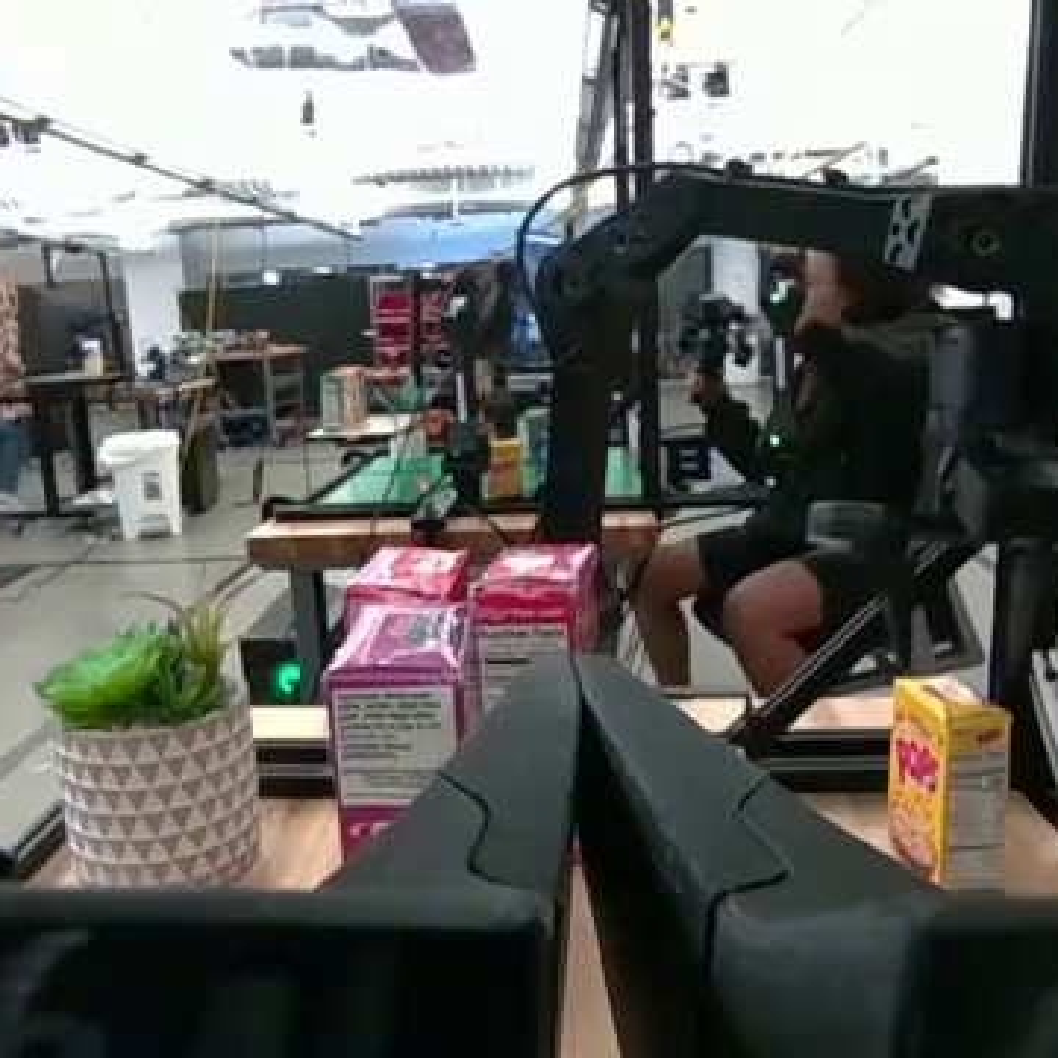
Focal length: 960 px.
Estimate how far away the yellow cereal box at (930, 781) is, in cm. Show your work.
Real size ≈ 7.6 cm
Endpoints: (888, 780), (1006, 785)
Size in the image = √((1006 - 888)² + (785 - 780)²) = 118 px
Depth = focal length · real size / size in the image = 960 · 7.6 / 118 = 61.8 cm
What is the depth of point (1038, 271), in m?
0.52
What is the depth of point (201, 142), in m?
5.21
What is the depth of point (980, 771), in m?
0.58
